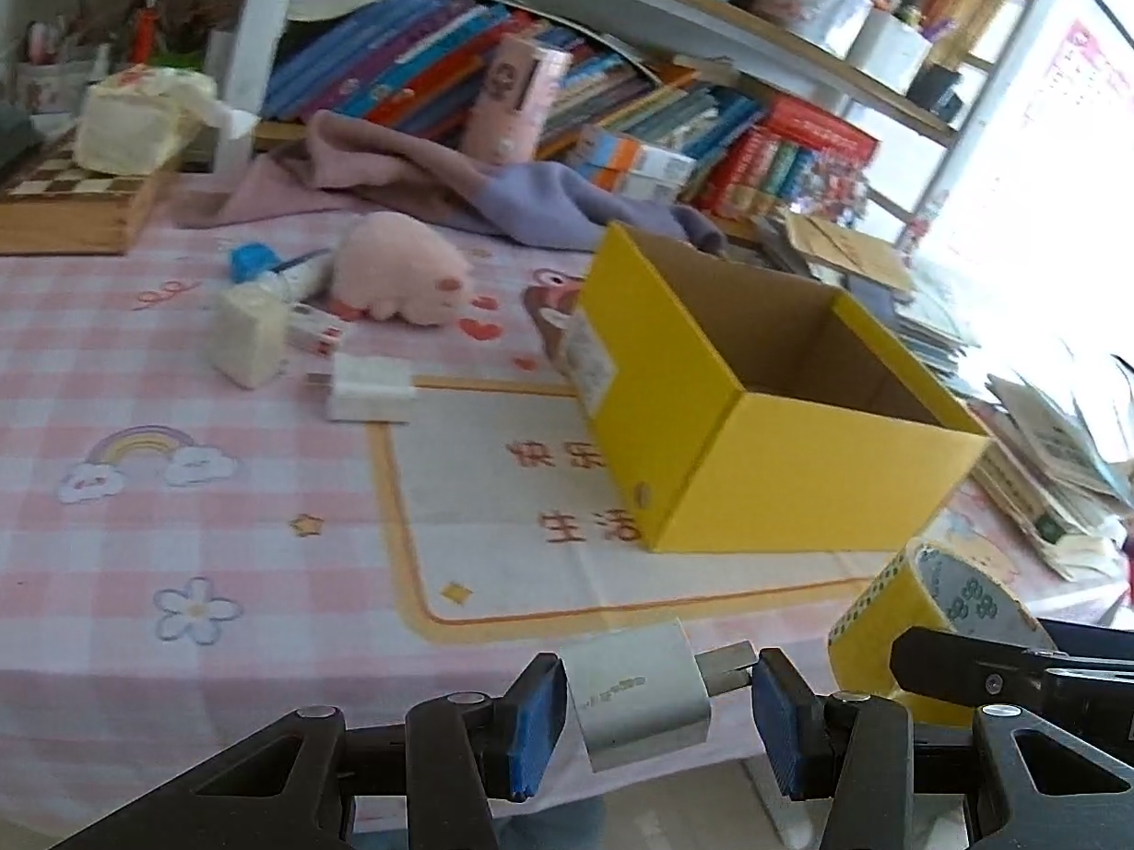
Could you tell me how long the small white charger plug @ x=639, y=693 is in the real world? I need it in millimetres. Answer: 36 millimetres
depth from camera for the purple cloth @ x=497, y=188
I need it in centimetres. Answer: 61.7 centimetres
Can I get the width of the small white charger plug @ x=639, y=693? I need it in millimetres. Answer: 25 millimetres
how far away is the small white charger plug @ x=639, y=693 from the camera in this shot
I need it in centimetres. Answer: 12.8 centimetres
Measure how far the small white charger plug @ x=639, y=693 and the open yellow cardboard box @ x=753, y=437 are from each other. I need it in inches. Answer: 9.8 inches
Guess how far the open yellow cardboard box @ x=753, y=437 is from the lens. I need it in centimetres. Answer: 36.2 centimetres
